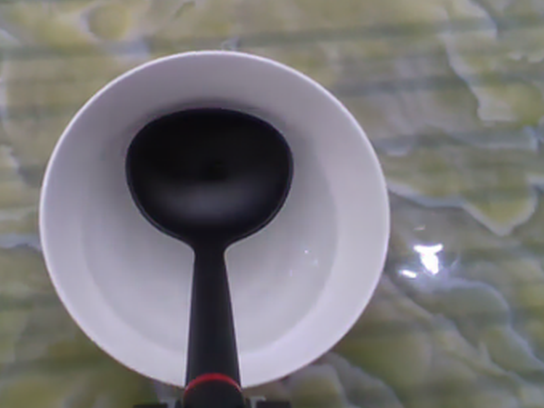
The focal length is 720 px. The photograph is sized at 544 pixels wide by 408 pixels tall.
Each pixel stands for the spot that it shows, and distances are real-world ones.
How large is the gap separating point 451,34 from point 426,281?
172 mm

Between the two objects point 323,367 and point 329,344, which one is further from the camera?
point 323,367

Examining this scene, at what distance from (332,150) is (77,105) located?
169 millimetres

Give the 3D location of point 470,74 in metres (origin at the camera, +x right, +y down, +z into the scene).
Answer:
(0.135, -0.088, 0.505)

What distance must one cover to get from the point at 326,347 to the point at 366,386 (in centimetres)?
9.8

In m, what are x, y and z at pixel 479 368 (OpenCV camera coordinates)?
(0.129, 0.103, 0.463)

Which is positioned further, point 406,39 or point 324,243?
point 406,39

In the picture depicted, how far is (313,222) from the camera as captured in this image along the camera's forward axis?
43.8 centimetres

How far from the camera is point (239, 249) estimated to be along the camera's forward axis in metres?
0.445

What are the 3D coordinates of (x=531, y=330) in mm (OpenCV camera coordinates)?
(165, 80, 473)

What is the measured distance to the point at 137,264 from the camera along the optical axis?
424 mm

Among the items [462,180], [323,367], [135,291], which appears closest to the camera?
[135,291]

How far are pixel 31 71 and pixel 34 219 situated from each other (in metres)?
0.097

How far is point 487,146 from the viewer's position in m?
0.495

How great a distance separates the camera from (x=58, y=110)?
45.9cm

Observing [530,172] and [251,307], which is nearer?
[251,307]

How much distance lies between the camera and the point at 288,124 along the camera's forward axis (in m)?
0.425

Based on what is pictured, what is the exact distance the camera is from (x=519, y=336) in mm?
471

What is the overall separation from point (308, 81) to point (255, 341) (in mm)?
147

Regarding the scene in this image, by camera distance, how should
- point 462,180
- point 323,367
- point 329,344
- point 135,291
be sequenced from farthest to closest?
point 462,180 → point 323,367 → point 135,291 → point 329,344

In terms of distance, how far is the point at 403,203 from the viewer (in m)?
0.479

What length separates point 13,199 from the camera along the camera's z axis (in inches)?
17.41

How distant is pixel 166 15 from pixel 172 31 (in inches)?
0.48
